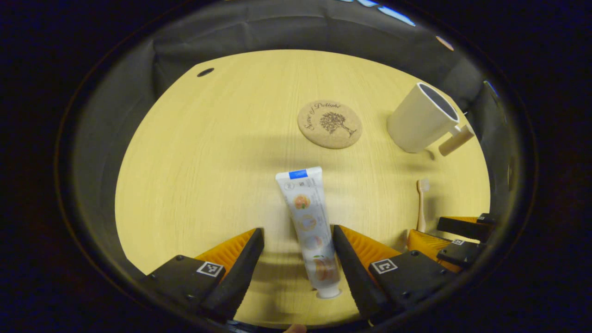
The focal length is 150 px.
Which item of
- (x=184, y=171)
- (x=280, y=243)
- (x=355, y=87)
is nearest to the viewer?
(x=280, y=243)

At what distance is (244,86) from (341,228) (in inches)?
12.80

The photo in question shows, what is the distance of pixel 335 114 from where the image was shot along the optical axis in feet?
0.697

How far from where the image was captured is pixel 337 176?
177mm

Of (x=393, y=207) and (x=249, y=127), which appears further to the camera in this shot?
(x=249, y=127)

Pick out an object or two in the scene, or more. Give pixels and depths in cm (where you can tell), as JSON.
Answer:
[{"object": "coaster", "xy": [329, 124], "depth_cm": 20.4}, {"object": "white toothpaste tube", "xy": [309, 226]}, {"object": "wooden desktop", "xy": [208, 162], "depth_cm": 18.1}]

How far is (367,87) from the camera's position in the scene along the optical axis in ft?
0.823

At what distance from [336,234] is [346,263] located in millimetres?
42

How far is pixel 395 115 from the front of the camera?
183mm

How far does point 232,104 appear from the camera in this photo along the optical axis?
0.225m

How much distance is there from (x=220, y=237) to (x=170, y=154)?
182 millimetres

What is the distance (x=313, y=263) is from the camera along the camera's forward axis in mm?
119

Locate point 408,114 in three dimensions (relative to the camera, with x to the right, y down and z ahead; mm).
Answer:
(159, -86, 149)

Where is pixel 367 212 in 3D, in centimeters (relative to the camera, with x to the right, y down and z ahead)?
(9.0, 6.4, 16.0)

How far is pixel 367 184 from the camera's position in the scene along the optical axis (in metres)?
0.174

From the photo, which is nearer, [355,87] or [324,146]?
[324,146]

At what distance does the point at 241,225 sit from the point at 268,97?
9.12 inches

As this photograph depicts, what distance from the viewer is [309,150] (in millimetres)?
190
